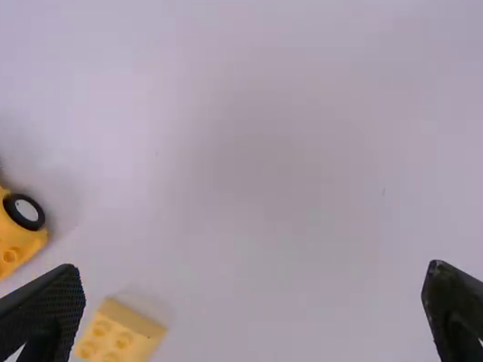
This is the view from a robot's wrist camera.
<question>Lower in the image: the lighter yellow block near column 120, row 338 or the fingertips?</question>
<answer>In the image, the lighter yellow block near column 120, row 338 appears lower than the fingertips.</answer>
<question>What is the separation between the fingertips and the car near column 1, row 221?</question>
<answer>That's about 17.9 centimetres.</answer>
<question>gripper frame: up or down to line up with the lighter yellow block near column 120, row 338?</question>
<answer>It's down in the gripper's frame.</answer>
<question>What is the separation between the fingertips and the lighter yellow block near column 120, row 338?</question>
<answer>That's about 17.2 centimetres.</answer>
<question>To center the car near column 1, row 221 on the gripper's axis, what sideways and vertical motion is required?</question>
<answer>The gripper should go 14.4 centimetres to the left and 5.1 centimetres down.</answer>
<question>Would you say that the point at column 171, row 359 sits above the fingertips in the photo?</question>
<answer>No.</answer>
